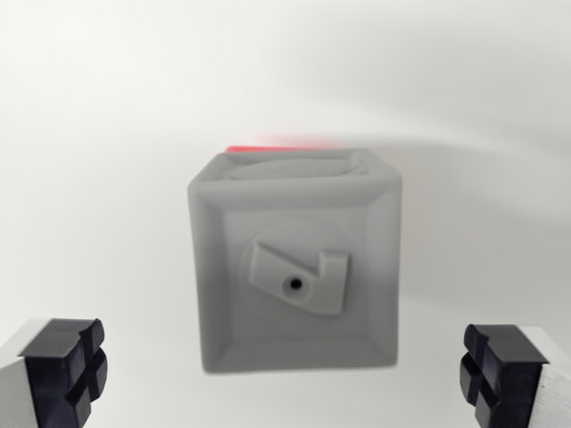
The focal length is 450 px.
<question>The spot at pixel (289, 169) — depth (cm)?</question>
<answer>Somewhere near 13.7 cm.</answer>
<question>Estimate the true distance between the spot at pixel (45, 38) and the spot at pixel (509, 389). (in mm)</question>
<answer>It comes to 223 mm.</answer>
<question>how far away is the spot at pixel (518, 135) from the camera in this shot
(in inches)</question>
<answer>Close to 8.5 in.</answer>
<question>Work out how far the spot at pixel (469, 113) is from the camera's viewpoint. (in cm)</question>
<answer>The camera is 21.4 cm from the spot at pixel (469, 113).</answer>
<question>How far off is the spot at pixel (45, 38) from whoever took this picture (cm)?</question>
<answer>Roughly 20.4 cm from the viewpoint.</answer>
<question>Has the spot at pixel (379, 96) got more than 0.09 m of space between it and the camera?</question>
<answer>Yes</answer>
